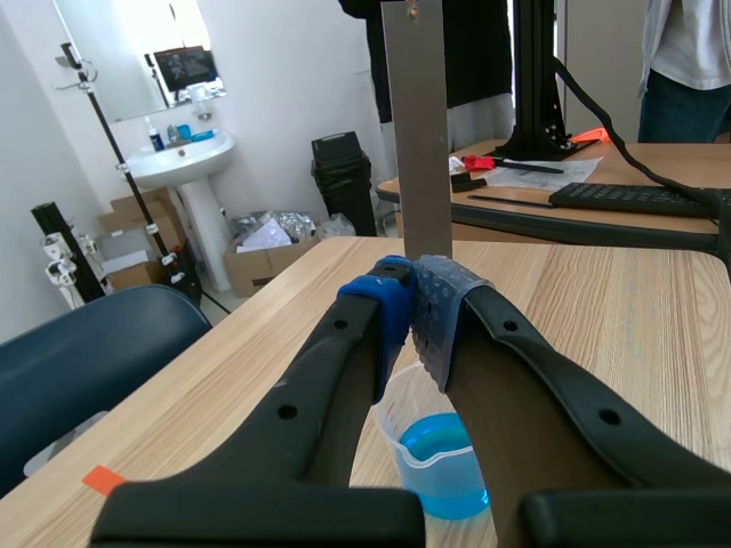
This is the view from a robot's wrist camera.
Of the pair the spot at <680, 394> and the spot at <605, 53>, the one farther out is the spot at <605, 53>.
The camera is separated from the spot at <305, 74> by 2.48m.
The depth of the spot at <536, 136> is 1.00m.
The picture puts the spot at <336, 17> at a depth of 2.42m.
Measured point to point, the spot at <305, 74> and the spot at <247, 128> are 0.44m apart.
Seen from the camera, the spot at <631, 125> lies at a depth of 2.38m.
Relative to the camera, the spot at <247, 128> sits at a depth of 2.49m.
